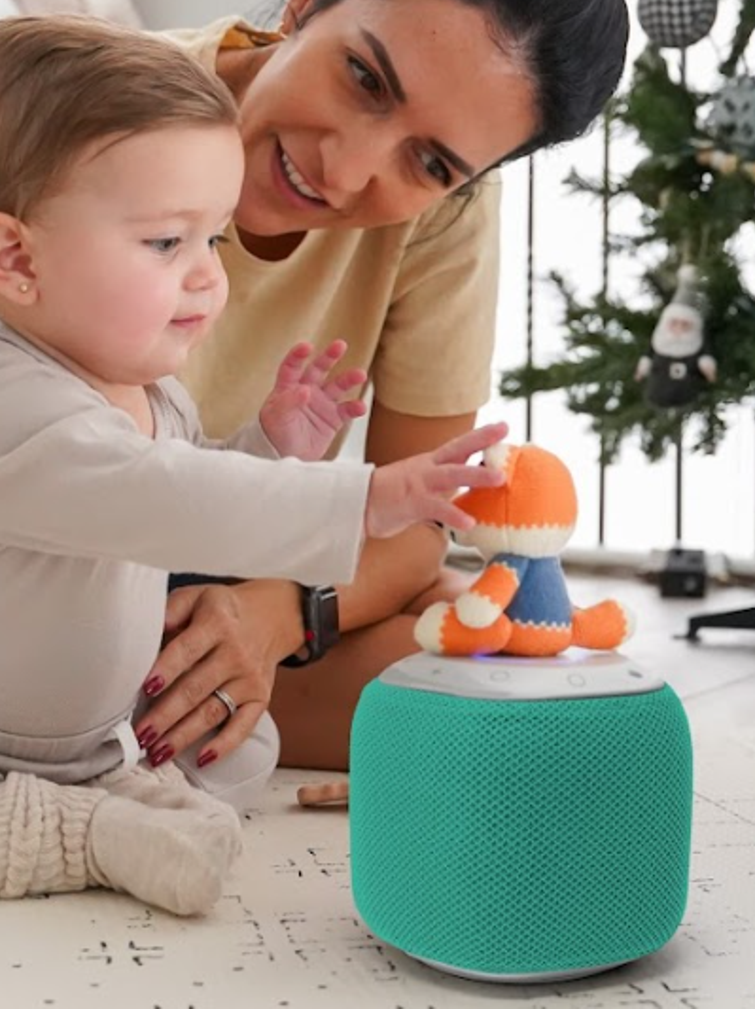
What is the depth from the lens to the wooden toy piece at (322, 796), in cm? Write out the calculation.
Edge pixels: (296, 794), (348, 794)
Physical span across the line of sight ≈ 3.8 cm
Span in pixels = 348 − 296 = 52 px
Focal length ≈ 1710 px
Distance from the camera = focal length × physical span / span in pixels = 1710 × 3.8 / 52 = 125.0 cm
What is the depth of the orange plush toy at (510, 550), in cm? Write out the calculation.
Edge pixels: (414, 626), (629, 626)
Physical span across the line of sight ≈ 11.4 cm
Span in pixels = 629 − 414 = 215 px
Distance from the camera = focal length × physical span / span in pixels = 1710 × 11.4 / 215 = 90.7 cm
